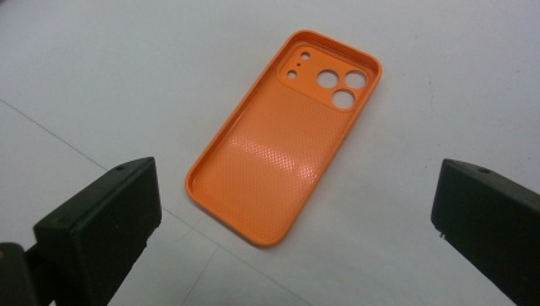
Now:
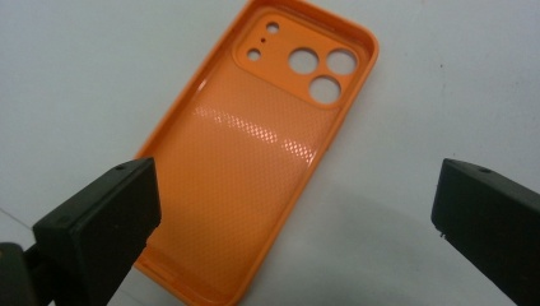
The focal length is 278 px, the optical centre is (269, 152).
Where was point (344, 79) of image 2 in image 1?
[357, 92]
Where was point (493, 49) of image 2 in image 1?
[470, 70]
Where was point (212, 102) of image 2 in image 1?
[262, 107]
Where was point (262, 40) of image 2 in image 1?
[298, 64]
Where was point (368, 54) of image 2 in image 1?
[375, 74]
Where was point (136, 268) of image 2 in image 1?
[207, 214]
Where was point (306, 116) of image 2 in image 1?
[329, 117]
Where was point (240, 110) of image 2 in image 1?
[282, 112]
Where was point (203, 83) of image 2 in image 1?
[256, 95]
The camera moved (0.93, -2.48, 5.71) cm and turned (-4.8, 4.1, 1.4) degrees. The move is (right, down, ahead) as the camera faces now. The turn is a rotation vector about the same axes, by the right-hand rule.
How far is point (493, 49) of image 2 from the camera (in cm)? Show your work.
Same point in image 1: (470, 70)
Lens distortion: small
Without the rotation = (470, 70) rotated by (4.8, -4.1, -1.4) degrees = (444, 44)
Disparity in x = 444 − 493 = -49 px
Pixels from centre = 444 − 269 = 175 px
Depth = (focal length × move right − pixels from centre × move ahead) / disparity = (278 × 0.93 − 175 × 5.71) / (-49) = (258.54 − 999.25) / (-49) = -740.71 / (-49) = 15.1 cm
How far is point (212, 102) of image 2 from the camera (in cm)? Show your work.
Same point in image 1: (262, 107)
Lens distortion: small
Without the rotation = (262, 107) rotated by (4.8, -4.1, -1.4) degrees = (240, 83)
Disparity in x = 240 − 212 = 28 px
Pixels from centre = 240 − 269 = -29 px
Depth = (focal length × move right − pixels from centre × move ahead) / disparity = (278 × 0.93 − (-29) × 5.71) / 28 = (258.54 − (-165.59)) / 28 = 424.13 / 28 = 15.1 cm
